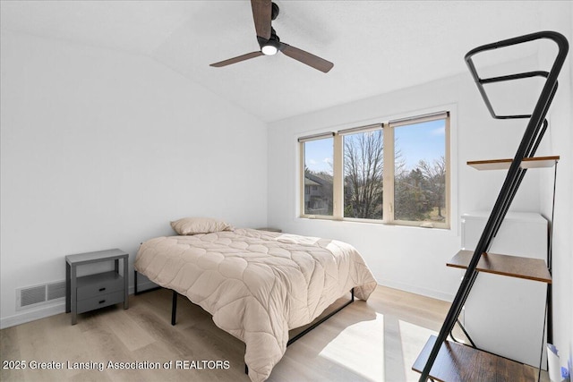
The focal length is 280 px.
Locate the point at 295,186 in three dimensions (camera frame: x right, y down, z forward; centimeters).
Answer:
(16, -7, 455)

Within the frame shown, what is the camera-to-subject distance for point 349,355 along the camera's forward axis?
2.06m

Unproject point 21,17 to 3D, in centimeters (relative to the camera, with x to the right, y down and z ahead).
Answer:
(-240, -158, 250)

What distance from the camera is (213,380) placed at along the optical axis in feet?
5.94

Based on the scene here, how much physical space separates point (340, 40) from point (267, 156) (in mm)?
2610

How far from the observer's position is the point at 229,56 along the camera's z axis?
3.30m

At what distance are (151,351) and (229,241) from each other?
1.22 metres

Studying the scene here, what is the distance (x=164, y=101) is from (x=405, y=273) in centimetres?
377

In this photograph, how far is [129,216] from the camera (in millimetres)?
3355

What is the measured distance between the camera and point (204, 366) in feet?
6.40

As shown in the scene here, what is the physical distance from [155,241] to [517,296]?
3360mm

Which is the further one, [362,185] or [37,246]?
[362,185]

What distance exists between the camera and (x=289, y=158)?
15.2 feet

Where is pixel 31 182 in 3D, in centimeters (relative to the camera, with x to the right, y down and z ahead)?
(-250, -9, 270)

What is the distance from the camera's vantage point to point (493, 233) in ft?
3.84

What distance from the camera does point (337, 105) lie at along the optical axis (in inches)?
155

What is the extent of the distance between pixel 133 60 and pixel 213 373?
3.52 meters

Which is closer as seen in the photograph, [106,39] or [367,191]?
[106,39]

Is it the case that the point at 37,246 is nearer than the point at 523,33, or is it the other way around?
the point at 523,33

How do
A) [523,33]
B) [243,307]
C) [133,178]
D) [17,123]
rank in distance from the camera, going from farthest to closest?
[133,178] > [17,123] > [523,33] > [243,307]

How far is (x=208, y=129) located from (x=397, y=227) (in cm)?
299

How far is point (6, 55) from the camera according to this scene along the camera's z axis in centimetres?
258

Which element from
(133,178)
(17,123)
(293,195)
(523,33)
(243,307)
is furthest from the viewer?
(293,195)
